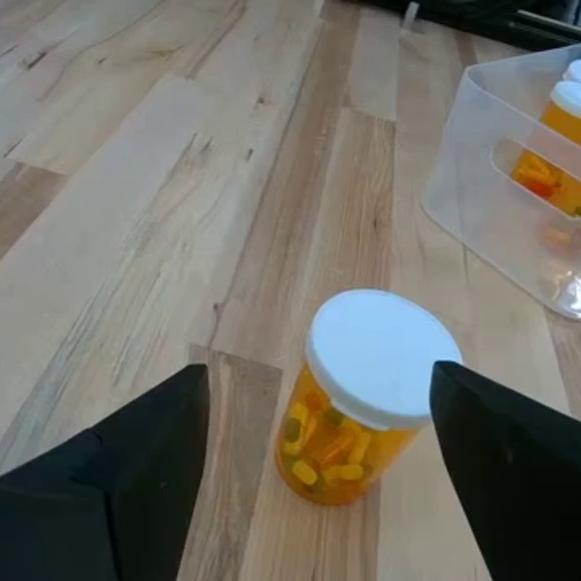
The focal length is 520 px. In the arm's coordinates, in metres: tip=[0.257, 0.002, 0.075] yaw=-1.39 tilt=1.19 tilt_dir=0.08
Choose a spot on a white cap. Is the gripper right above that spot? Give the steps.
White cap: at (380, 339)
Where the gripper would land: (245, 556)
Gap right in the image: about 0.025 m
Gap up in the image: about 0.037 m
Image right, in the arm's axes = (cos(yaw), sin(yaw)) = (cos(-1.39), sin(-1.39)) = (0.180, -0.984)
Image up, in the arm's axes = (-sin(yaw), cos(yaw)) = (0.984, 0.180)
Move = gap right * image right + gap up * image up = 0.025 * (0.180, -0.984) + 0.037 * (0.984, 0.180) = (0.041, -0.018) m
Goal = tip + move = (0.257, 0.002) + (0.041, -0.018) = (0.298, -0.016) m
Distance to move = sqrt(0.041^2 + (-0.018)^2) = 0.045 m
Lined up (within 0.02 m)? 0.045 >= 0.02, so no
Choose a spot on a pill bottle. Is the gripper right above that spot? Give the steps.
Pill bottle: at (359, 413)
Where the gripper would land: (245, 556)
Gap right in the image: about 0.019 m
Gap up in the image: about 0.015 m
Image right, in the arm's axes = (cos(yaw), sin(yaw)) = (cos(-1.39), sin(-1.39)) = (0.180, -0.984)
Image up, in the arm's axes = (-sin(yaw), cos(yaw)) = (0.984, 0.180)
Move = gap right * image right + gap up * image up = 0.019 * (0.180, -0.984) + 0.015 * (0.984, 0.180) = (0.018, -0.016) m
Goal = tip + move = (0.257, 0.002) + (0.018, -0.016) = (0.275, -0.014) m
Distance to move = sqrt(0.018^2 + (-0.016)^2) = 0.024 m
Lined up (within 0.02 m)? 0.024 >= 0.02, so no
